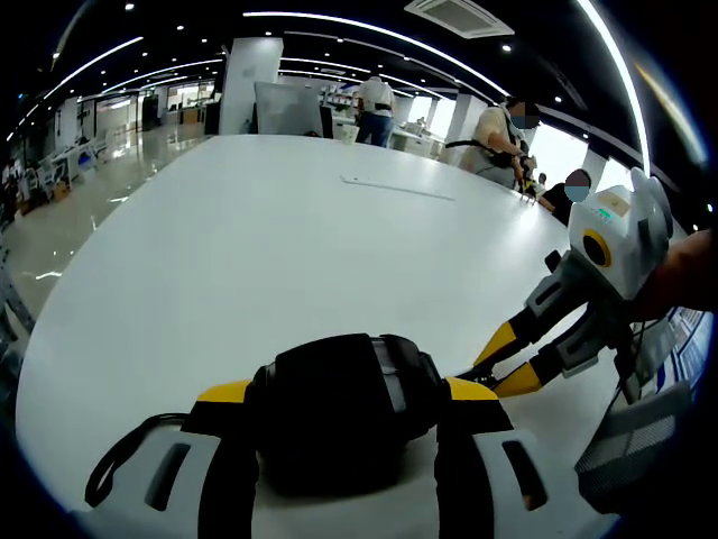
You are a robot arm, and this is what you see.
Q1. Given 0.04 m, is the black tape measure case located at (342, 404) nearer the camera than that?
A. No B. Yes
A1. A

Q2. What's the distance between point (328, 200) and the black tape measure case located at (342, 404)?
A. 0.24 m B. 0.10 m C. 0.36 m D. 0.15 m
A2. C

Q3. Can you tell me which is farther away, point (184, 194) or point (442, 330)?
A. point (442, 330) B. point (184, 194)
A3. B

Q4. For this image, determine the depth of point (324, 183).
A. 0.45 m B. 0.17 m C. 0.11 m D. 0.28 m
A4. A

Q5. How far is point (328, 200) from where the picture was taken?
A. 0.39 m B. 0.85 m
A5. A

Q6. nearer the camera? point (416, 220) or point (338, 162)
A. point (416, 220) B. point (338, 162)
A6. A

Q7. Range to point (230, 127)?
A. 0.28 m B. 1.27 m C. 2.70 m D. 0.60 m
A7. C

